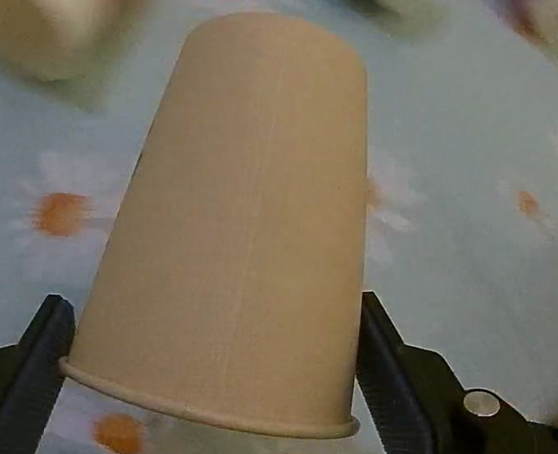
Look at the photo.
At what distance from the camera does the surface at x=1, y=277 appear?
1: 19.6 centimeters
2: 27.7 centimeters
3: 39.2 centimeters
1: 19.6 centimeters
Depth-wise, the surface at x=139, y=276 or the surface at x=312, y=40: which comes first?
1: the surface at x=139, y=276
2: the surface at x=312, y=40
1: the surface at x=139, y=276
whether the surface at x=148, y=26 is farther from the viewer than the surface at x=235, y=404
1: Yes
2: No
1: Yes
From where this photo was taken, how far away is the surface at x=121, y=296?
1: 4.1 centimeters
2: 19.0 centimeters
3: 1.9 centimeters
4: 8.9 centimeters
4: 8.9 centimeters
